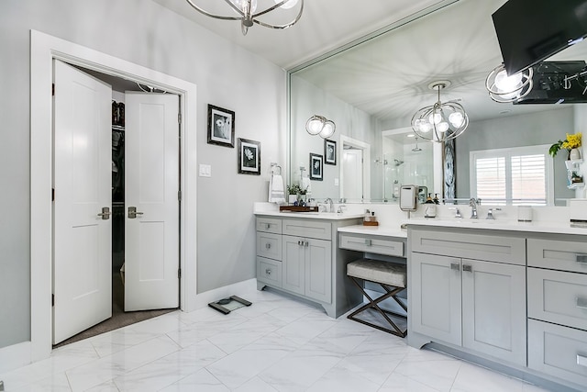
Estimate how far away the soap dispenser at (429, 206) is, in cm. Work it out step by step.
Edge pixels: (430, 194), (429, 218)
True size ≈ 20.1 cm
Apparent size = sqrt((430 - 429)^2 + (218 - 194)^2) = 24 px
Focal length ≈ 270 px
Distance = focal length * true size / apparent size = 270 * 20.1 / 24 = 226.1 cm
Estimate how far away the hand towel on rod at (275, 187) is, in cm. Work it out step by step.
Edge pixels: (277, 174), (277, 203)
True size ≈ 35.2 cm
Apparent size = 203 - 174 = 29 px
Distance = focal length * true size / apparent size = 270 * 35.2 / 29 = 327.7 cm
